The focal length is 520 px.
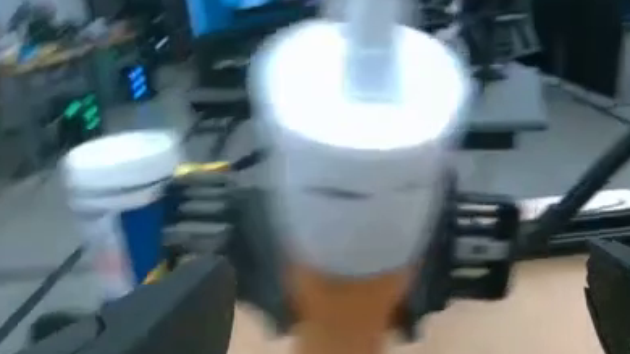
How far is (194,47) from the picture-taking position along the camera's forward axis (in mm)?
1114

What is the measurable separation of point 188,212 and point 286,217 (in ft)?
0.445

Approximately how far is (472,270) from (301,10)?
128.6cm

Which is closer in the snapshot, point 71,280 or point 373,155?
point 373,155

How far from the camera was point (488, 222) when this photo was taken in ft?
0.899

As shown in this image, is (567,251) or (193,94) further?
(193,94)

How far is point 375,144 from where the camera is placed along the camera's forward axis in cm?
11.8

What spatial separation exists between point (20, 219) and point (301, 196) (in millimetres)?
3754

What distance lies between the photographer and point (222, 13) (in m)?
1.137

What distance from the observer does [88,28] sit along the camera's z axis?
5075mm

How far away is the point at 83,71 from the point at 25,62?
0.553m

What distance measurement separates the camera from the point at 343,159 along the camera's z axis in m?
0.121

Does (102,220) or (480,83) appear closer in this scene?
(102,220)

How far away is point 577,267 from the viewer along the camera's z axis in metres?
0.597

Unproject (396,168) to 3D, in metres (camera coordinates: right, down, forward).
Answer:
(0.019, -0.002, 0.122)

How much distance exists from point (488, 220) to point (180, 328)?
0.734 feet

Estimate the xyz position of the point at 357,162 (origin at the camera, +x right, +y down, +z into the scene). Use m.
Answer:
(0.010, -0.003, 0.121)

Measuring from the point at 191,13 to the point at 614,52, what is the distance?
154.32 inches

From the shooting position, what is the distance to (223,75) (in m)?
1.177

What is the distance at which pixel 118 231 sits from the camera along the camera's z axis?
50.5 centimetres

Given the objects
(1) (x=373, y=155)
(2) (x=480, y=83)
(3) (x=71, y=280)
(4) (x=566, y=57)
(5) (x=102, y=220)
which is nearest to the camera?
(1) (x=373, y=155)

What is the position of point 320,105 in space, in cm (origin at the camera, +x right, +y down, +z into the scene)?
(0.2, -1.7, 12.4)

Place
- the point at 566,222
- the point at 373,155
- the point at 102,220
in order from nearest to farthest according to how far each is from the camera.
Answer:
the point at 373,155 → the point at 102,220 → the point at 566,222
